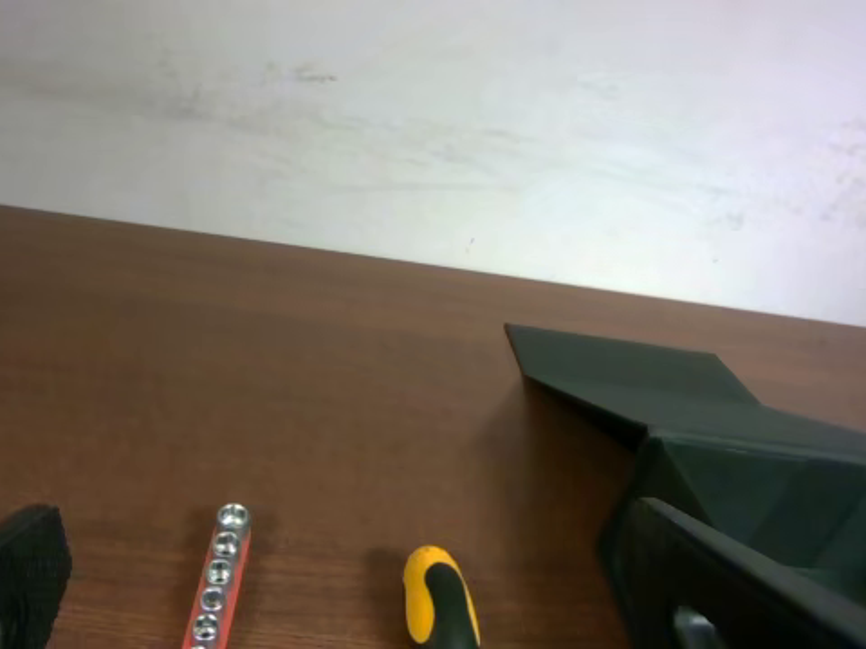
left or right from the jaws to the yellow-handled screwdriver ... Right
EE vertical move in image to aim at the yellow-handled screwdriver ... Down
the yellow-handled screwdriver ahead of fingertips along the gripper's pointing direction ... 10 centimetres
